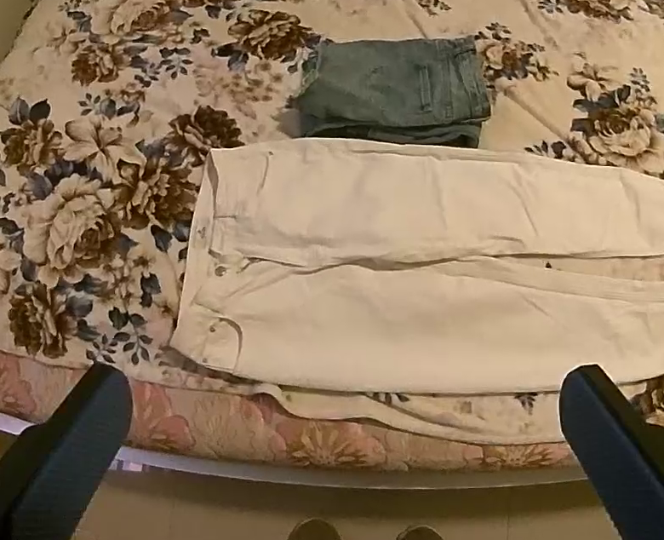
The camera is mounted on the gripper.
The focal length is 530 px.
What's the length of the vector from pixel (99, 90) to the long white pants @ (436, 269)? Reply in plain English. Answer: 453 mm or so.
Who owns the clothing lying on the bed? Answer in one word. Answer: Unknown
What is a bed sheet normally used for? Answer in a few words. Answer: Covering a mattress
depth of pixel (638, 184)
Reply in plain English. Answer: I'd say 489 mm.
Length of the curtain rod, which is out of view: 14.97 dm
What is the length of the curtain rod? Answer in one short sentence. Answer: The curtain rod is 14.97 dm long.
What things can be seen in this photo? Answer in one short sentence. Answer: There are white pants, a folded blue-green denim garment, a bed with floral fabric, a tiled floor, and two dark gripper fingers.
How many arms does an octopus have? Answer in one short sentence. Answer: An octopus has eight arms.
